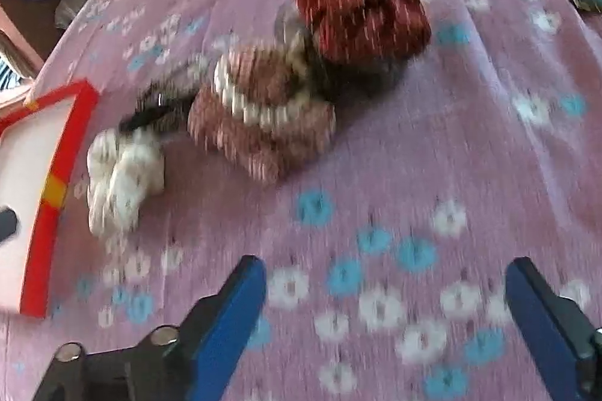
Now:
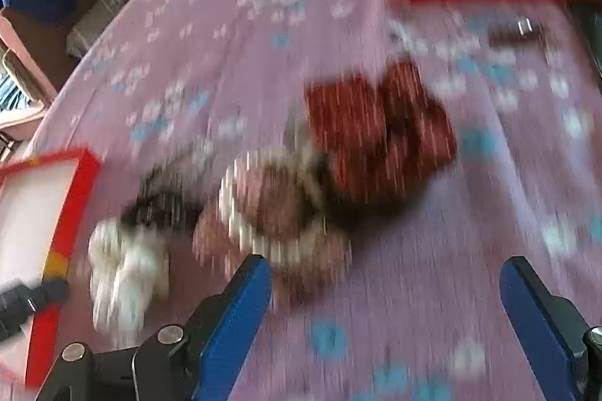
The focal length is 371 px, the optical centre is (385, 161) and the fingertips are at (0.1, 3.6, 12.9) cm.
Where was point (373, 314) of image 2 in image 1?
[356, 177]
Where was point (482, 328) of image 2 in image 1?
[461, 187]
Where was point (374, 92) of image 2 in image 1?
out of view
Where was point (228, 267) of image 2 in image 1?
[221, 139]
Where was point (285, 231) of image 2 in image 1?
[274, 99]
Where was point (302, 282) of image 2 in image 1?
[289, 145]
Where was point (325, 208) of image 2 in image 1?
[311, 84]
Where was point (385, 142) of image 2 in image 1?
[363, 12]
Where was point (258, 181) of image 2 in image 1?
[250, 59]
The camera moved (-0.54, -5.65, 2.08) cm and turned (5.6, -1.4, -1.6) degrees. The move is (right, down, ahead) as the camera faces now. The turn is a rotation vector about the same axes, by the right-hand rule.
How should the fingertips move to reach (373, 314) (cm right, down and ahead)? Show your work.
Same point in image 1: (356, 177)
Lens distortion: too large to triangulate
Depth by eye ≈ 20.5 cm
Right of the camera ≈ -0.7 cm
Down from the camera ≈ 9.0 cm
Offset = (right, down, depth) − fingertips = (-0.7, 9.0, 20.5) − (0.1, 3.6, 12.9) = (-0.8, 5.4, 7.6) cm
Between the fingers? no
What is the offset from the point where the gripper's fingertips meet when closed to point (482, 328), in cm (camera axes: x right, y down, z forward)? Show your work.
Same point in image 1: (461, 187)
Lens distortion: too large to triangulate
Depth by eye ≈ 19.0 cm
Right of the camera ≈ 5.5 cm
Down from the camera ≈ 9.5 cm
Offset = (right, down, depth) − fingertips = (5.5, 9.5, 19.0) − (0.1, 3.6, 12.9) = (5.4, 5.9, 6.1) cm
Between the fingers? no
